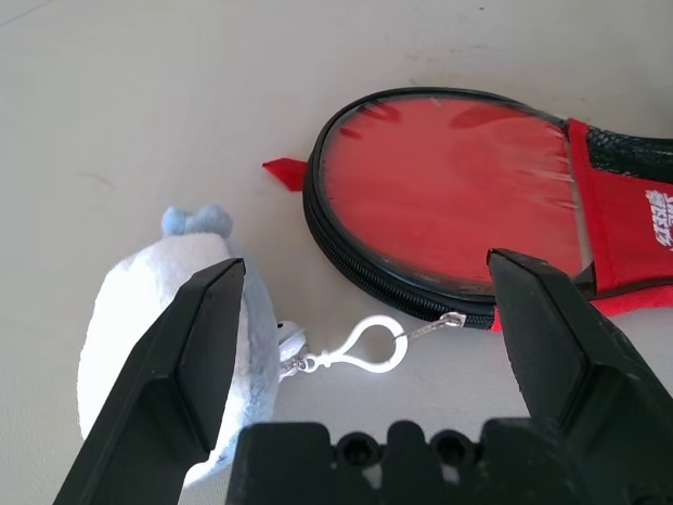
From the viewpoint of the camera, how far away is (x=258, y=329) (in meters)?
0.151

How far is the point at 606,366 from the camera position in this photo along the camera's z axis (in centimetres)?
7.4

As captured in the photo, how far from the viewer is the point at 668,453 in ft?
0.207

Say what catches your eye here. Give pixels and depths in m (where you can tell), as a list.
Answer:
- grey-white plush toy [140,327]
- white clasp [366,344]: 0.209 m

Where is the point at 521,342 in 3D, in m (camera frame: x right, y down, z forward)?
(0.044, 0.021, 0.100)

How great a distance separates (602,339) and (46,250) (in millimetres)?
255

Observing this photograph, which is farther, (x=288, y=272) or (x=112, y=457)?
(x=288, y=272)

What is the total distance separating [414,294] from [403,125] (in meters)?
0.138

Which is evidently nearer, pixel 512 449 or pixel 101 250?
pixel 512 449

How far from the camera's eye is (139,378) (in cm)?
7.6

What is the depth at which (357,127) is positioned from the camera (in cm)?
28.9

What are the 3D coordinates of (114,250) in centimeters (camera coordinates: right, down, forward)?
(-12.1, -0.1, 23.0)

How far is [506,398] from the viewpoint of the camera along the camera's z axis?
0.645 feet

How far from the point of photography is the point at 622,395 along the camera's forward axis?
7.2 centimetres

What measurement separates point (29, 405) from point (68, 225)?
0.104 meters

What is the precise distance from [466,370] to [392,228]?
0.084 metres

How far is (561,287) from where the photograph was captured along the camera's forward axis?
0.309ft
